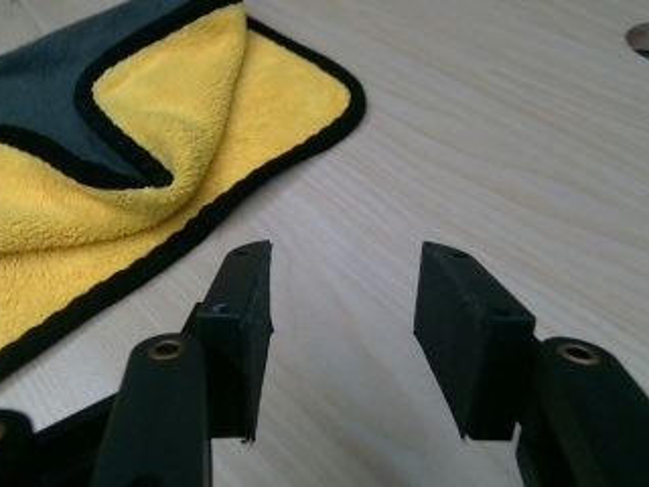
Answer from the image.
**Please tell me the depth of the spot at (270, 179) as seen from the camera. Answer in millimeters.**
206 millimeters

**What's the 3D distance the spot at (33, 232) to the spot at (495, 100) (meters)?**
0.232 meters

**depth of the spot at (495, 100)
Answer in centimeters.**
23.9 centimeters

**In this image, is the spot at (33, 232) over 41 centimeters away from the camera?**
no

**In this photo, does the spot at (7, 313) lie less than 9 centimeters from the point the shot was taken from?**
no

